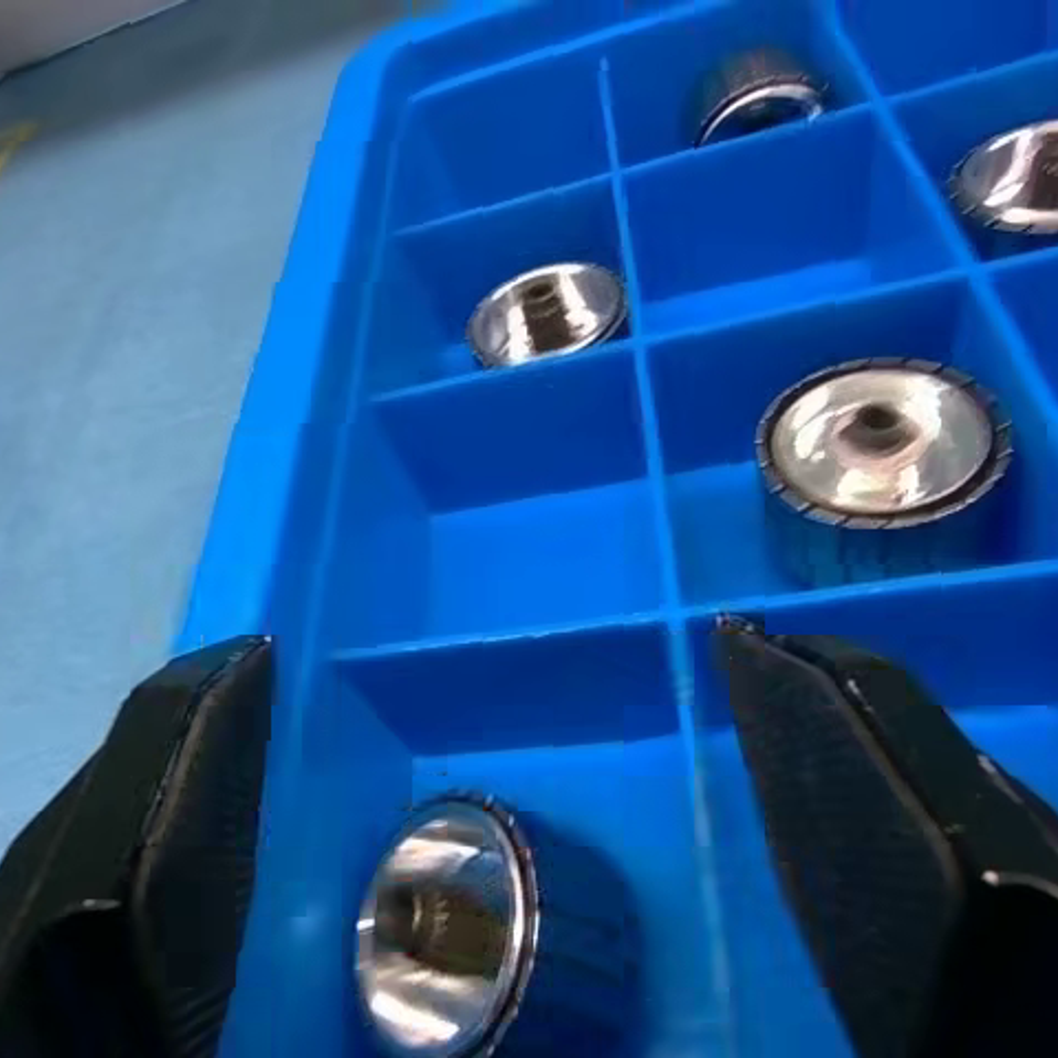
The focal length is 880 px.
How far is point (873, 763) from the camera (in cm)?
6.9
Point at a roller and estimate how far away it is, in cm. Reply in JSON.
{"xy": [457, 951], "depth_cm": 11.1}
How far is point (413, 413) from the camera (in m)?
0.17
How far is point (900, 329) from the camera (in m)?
0.15
